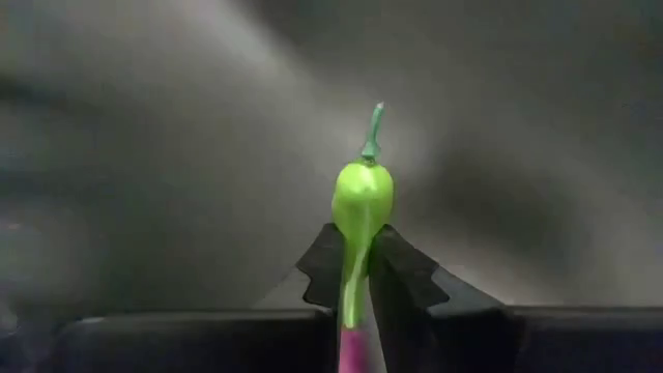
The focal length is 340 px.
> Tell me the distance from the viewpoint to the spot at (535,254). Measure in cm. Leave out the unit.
15.6
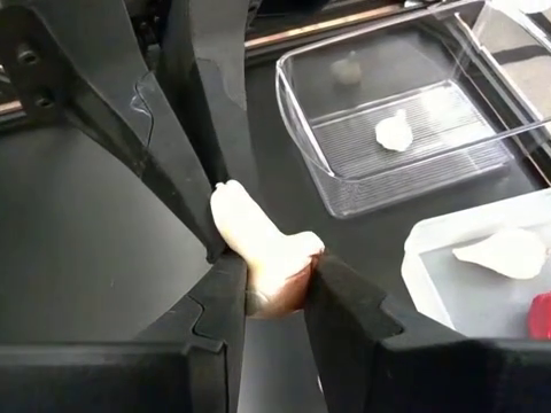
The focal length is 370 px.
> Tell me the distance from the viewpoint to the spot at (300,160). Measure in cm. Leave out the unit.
42.3
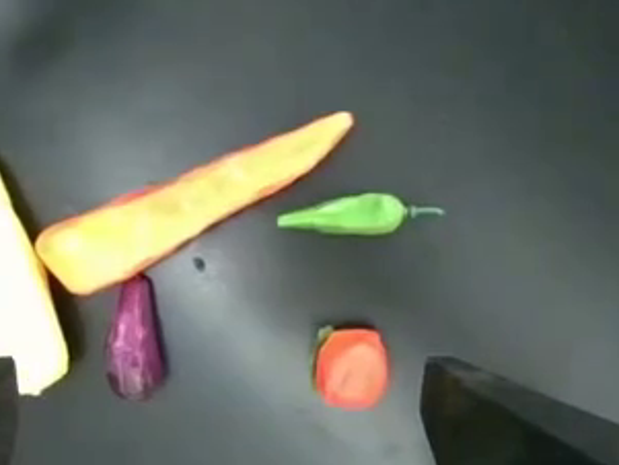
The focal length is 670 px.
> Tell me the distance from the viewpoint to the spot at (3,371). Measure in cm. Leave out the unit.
9.2
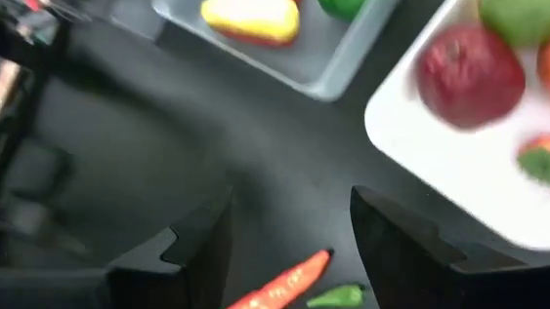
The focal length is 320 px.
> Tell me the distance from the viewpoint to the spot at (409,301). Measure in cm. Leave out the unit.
7.3
